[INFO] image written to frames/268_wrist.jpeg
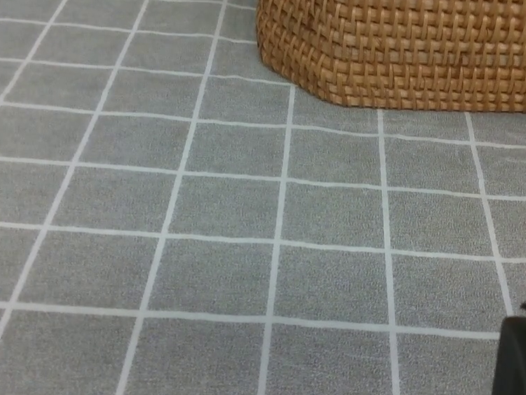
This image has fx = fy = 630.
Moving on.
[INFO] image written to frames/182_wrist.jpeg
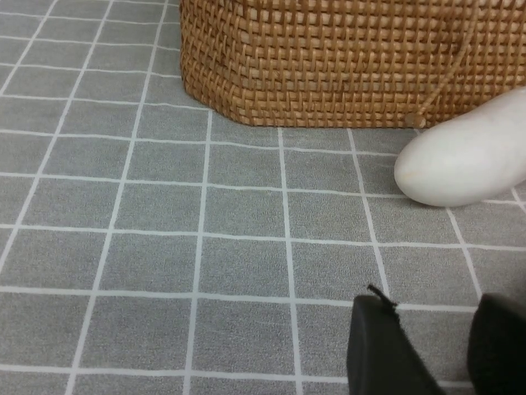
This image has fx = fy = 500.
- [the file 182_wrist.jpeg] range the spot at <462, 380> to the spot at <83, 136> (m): 0.248
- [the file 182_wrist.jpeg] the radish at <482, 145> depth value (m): 0.280
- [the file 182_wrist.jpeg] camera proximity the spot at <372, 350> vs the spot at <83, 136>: spot at <372, 350>
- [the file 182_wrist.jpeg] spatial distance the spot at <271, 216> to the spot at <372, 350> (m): 0.195
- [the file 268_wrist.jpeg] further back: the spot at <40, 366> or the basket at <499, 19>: basket at <499, 19>
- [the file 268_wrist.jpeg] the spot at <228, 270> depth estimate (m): 0.257
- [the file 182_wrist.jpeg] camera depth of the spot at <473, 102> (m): 0.342
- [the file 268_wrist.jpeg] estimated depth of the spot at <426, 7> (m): 0.292
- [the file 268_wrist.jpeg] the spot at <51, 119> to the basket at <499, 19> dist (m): 0.222
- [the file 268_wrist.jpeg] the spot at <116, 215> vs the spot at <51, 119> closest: spot at <116, 215>
